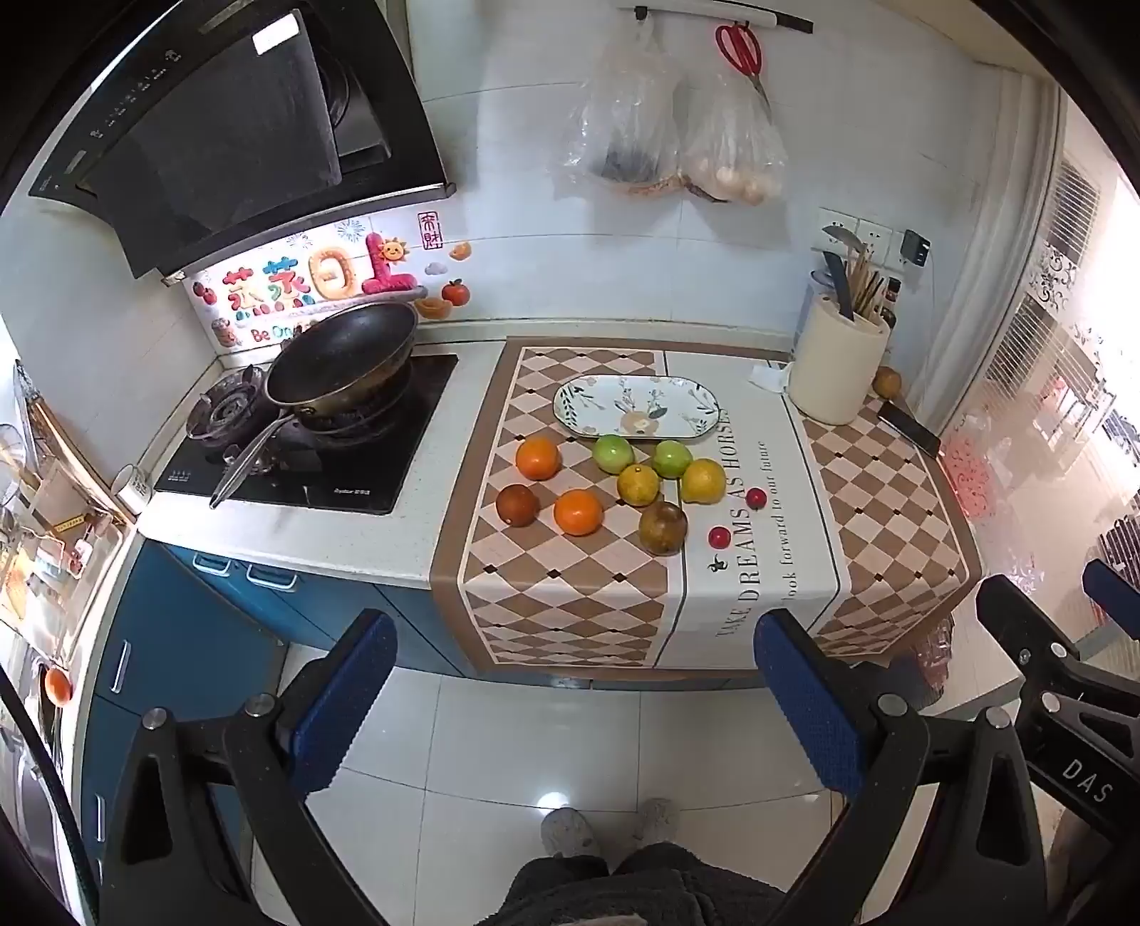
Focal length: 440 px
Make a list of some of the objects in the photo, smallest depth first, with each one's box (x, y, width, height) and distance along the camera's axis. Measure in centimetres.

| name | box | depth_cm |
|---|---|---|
| clear plastic bag | [681, 72, 105, 133] | 47.8 |
| orange fruit | [554, 489, 49, 47] | 55.8 |
| yellow fruit | [680, 458, 47, 46] | 57.7 |
| yellow fruit | [617, 464, 43, 43] | 57.8 |
| green fruit | [651, 439, 42, 40] | 60.4 |
| green fruit | [592, 435, 42, 40] | 61.1 |
| cream utensil holder | [788, 296, 102, 129] | 61.2 |
| orange fruit | [515, 436, 46, 45] | 62.0 |
| black gas stove | [155, 354, 303, 160] | 67.8 |
| white floral tray | [553, 375, 167, 64] | 72.6 |
| black frying pan | [209, 303, 209, 206] | 75.2 |

